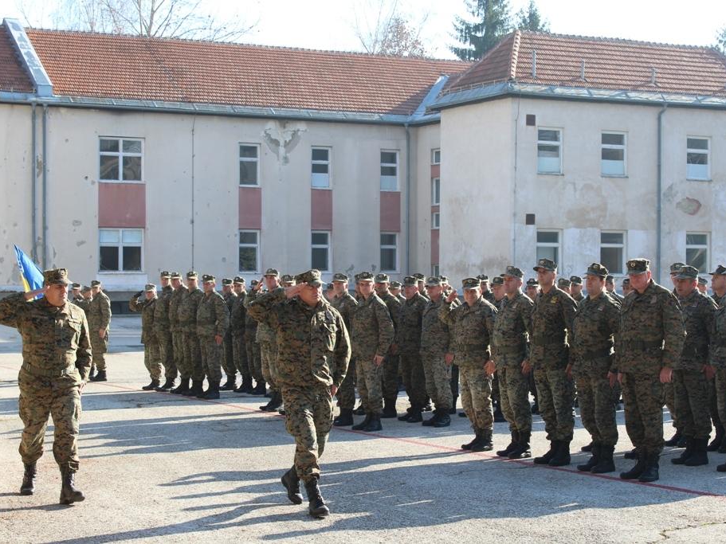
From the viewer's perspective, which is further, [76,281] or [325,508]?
[76,281]

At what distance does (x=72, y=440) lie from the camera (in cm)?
970

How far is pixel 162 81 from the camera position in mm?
37484

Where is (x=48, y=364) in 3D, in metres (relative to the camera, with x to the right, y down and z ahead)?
(-2.78, 0.82, 9.84)

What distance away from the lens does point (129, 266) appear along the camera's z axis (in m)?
36.4

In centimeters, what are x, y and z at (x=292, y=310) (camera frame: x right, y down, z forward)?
(-61, 33, 964)

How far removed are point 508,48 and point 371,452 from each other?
920 inches

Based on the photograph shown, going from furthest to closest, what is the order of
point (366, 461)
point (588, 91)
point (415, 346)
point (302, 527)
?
1. point (588, 91)
2. point (415, 346)
3. point (366, 461)
4. point (302, 527)

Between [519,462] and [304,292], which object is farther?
[519,462]

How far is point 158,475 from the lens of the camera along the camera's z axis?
10852 millimetres

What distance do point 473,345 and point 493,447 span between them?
1.19 metres

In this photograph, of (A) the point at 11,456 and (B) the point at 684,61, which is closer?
(A) the point at 11,456

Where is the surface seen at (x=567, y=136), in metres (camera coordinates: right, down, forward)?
(5.94, -3.94, 32.26)

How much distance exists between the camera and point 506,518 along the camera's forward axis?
900cm

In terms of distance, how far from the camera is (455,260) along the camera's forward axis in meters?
34.1

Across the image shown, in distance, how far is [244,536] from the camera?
8.37 m

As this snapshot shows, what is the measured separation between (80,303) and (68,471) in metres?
12.3

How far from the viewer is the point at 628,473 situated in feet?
35.2

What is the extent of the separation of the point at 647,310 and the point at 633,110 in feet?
76.3

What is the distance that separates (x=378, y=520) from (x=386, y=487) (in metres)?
1.37

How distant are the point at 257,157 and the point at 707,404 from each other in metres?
27.3

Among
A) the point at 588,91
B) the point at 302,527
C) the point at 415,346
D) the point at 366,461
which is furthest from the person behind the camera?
the point at 588,91

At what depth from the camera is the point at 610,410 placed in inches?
441
